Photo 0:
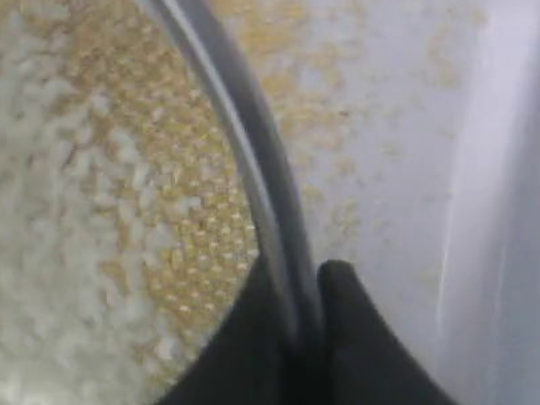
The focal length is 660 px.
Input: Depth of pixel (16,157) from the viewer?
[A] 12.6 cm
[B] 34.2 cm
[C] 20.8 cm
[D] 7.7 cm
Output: [A]
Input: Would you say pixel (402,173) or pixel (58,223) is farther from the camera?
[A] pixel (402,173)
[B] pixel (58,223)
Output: [A]
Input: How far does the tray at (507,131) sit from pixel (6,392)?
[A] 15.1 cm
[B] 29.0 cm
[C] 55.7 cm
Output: [A]
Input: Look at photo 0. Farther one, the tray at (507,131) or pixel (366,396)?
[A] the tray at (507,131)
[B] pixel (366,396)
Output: [A]
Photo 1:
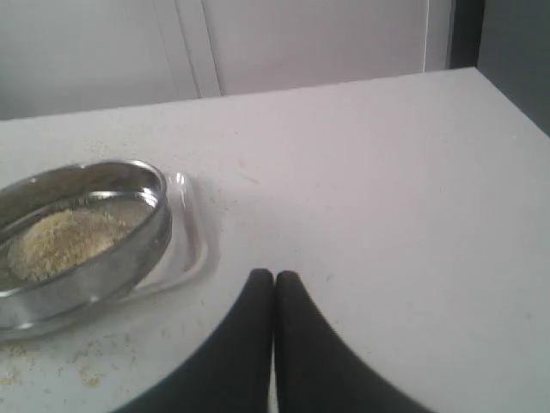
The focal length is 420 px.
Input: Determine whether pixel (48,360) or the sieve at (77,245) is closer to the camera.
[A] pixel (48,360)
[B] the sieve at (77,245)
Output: [A]
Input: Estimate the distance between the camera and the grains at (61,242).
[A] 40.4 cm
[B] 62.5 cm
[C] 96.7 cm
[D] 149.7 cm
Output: [A]
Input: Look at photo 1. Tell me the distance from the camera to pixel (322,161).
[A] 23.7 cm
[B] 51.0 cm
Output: [B]
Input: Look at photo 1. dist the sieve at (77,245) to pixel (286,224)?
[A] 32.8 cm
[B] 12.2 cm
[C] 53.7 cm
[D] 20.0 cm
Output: [D]
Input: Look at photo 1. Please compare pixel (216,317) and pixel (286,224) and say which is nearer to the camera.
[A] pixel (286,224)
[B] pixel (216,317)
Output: [B]
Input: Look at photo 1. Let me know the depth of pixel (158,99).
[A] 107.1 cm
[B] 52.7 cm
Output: [A]
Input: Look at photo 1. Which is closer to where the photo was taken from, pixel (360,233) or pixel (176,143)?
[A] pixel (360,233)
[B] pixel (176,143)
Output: [A]
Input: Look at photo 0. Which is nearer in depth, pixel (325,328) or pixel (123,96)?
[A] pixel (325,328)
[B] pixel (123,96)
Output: [A]
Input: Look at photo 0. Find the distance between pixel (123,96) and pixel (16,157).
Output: 2.3 cm.
